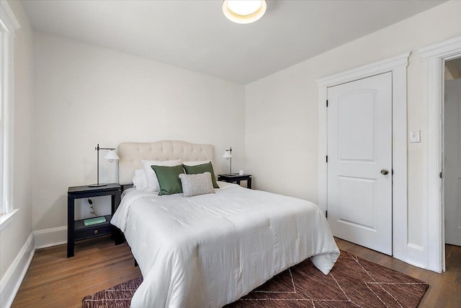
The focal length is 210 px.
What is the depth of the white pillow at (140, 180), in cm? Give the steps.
Endpoints: (137, 169), (140, 189)
Physical size: about 28.4 cm
Size in pixels = sqrt((140 - 137)^2 + (189 - 169)^2) = 20 px
Distance from the camera = focal length * physical size / size in pixels = 210 * 28.4 / 20 = 298.2 cm
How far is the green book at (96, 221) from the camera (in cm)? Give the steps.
Endpoints: (83, 223), (105, 218)
Physical size: about 27.6 cm
Size in pixels = sqrt((105 - 83)^2 + (223 - 218)^2) = 23 px
Distance from the camera = focal length * physical size / size in pixels = 210 * 27.6 / 23 = 252.0 cm
